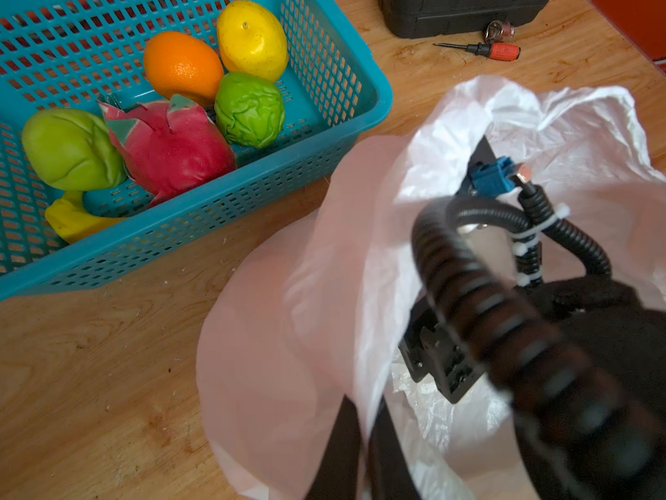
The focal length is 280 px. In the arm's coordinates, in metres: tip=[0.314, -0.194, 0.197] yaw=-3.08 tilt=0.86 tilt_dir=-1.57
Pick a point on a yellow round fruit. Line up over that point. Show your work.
Yellow round fruit: pixel (253, 44)
Spot straight below the gripper: (343, 377)
Offset right in the image ≈ -0.104 m
Offset up in the image ≈ 0.305 m
Image right, in the arm's axes = (cos(yaw), sin(yaw)) = (cos(-3.08), sin(-3.08)) = (-0.998, -0.062)
Image up, in the arm's axes = (-sin(yaw), cos(yaw)) = (0.062, -0.998)
Move = offset right × image right + offset up × image up = -0.104 × (-0.998, -0.062) + 0.305 × (0.062, -0.998) = (0.123, -0.298) m
New position = tip + move = (0.314, -0.194) + (0.123, -0.298) = (0.437, -0.492) m
Distance to move = √(0.123² + (-0.298)²) = 0.322 m
Lined up to begin with (within 0.02 m)? 0.322 ≥ 0.02, so no
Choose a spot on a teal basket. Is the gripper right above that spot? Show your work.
Teal basket: pixel (40, 56)
Spot straight below the gripper: (343, 377)
Offset right in the image ≈ -0.313 m
Offset up in the image ≈ 0.279 m
Image right, in the arm's axes = (cos(yaw), sin(yaw)) = (cos(-3.08), sin(-3.08)) = (-0.998, -0.062)
Image up, in the arm's axes = (-sin(yaw), cos(yaw)) = (0.062, -0.998)
Move = offset right × image right + offset up × image up = -0.313 × (-0.998, -0.062) + 0.279 × (0.062, -0.998) = (0.330, -0.259) m
New position = tip + move = (0.314, -0.194) + (0.330, -0.259) = (0.644, -0.453) m
Distance to move = √(0.330² + (-0.259)²) = 0.420 m
Lined up (within 0.02 m)? 0.420 ≥ 0.02, so no
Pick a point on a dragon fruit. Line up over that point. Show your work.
Dragon fruit: pixel (176, 151)
Spot straight below the gripper: (343, 377)
Offset right in the image ≈ -0.141 m
Offset up in the image ≈ 0.158 m
Image right, in the arm's axes = (cos(yaw), sin(yaw)) = (cos(-3.08), sin(-3.08)) = (-0.998, -0.062)
Image up, in the arm's axes = (-sin(yaw), cos(yaw)) = (0.062, -0.998)
Move = offset right × image right + offset up × image up = -0.141 × (-0.998, -0.062) + 0.158 × (0.062, -0.998) = (0.151, -0.149) m
New position = tip + move = (0.314, -0.194) + (0.151, -0.149) = (0.465, -0.343) m
Distance to move = √(0.151² + (-0.149)²) = 0.212 m
Lined up to begin with (within 0.02 m)? 0.212 ≥ 0.02, so no
